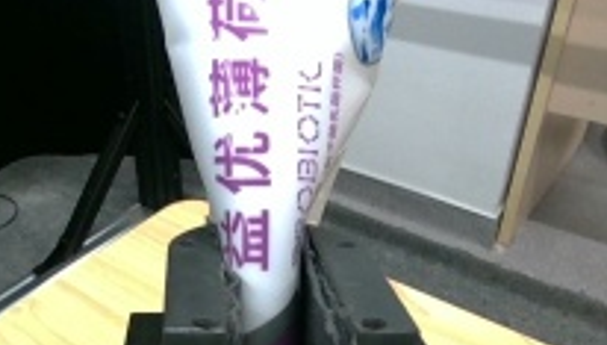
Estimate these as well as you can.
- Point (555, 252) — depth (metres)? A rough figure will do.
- 1.48 metres.
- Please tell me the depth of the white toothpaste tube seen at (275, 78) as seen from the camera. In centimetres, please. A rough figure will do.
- 9 centimetres.
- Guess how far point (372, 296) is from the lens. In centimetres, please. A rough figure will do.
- 8 centimetres.
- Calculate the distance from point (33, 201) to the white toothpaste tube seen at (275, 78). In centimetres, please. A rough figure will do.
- 172 centimetres.
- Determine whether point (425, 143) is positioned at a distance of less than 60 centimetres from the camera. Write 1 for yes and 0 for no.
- 0
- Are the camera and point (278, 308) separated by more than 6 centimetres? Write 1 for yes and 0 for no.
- 1
